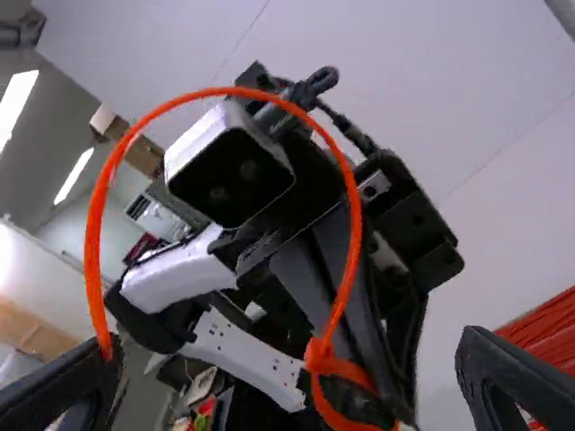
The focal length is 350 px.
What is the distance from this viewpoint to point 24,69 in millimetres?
2660

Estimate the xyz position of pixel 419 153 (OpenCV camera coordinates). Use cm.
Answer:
(30.8, -15.7, 83.1)

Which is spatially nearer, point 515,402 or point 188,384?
point 515,402

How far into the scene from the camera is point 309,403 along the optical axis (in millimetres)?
488

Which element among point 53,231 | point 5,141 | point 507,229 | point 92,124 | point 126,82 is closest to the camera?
point 507,229

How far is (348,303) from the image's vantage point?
0.128 meters

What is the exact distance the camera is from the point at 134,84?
81.3 cm

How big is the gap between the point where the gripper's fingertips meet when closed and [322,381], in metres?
0.025

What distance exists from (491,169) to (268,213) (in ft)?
2.610

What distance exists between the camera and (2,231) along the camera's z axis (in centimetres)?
338.7

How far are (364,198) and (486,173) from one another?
0.772 m

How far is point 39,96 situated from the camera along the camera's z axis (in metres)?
3.050

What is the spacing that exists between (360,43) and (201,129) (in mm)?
701

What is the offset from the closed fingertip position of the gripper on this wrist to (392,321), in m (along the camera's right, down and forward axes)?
(0.045, 0.010, 0.061)

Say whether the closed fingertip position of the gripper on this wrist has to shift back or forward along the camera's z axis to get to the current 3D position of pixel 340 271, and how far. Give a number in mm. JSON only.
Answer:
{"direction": "forward", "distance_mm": 43}

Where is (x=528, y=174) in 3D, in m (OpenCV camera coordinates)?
(0.486, -0.091, 0.707)

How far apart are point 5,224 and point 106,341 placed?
4286mm

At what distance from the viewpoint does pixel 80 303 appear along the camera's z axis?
11.804ft

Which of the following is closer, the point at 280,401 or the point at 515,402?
the point at 515,402

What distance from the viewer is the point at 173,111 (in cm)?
83.3

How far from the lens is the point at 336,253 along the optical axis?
0.474 ft

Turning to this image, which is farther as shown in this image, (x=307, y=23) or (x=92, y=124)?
(x=92, y=124)

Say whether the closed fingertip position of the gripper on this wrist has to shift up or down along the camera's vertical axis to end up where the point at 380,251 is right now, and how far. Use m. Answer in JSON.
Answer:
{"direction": "up", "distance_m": 0.020}

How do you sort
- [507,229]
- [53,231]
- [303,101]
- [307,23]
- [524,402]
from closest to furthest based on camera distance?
[524,402]
[303,101]
[507,229]
[307,23]
[53,231]

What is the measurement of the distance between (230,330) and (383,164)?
38.2cm

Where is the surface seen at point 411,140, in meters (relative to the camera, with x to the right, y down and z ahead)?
(0.287, -0.184, 0.818)

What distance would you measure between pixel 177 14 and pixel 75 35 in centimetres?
24.2
